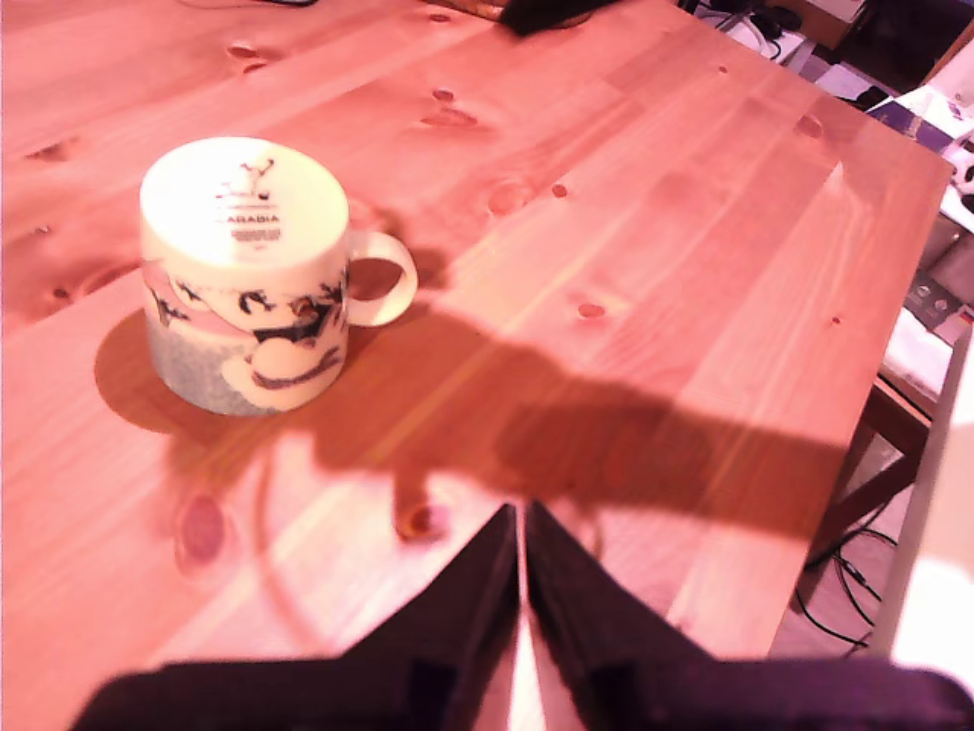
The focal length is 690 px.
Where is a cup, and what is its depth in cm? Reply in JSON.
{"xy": [251, 274], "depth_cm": 23.8}
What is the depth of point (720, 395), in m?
0.369
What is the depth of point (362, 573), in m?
0.265
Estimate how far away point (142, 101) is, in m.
0.391
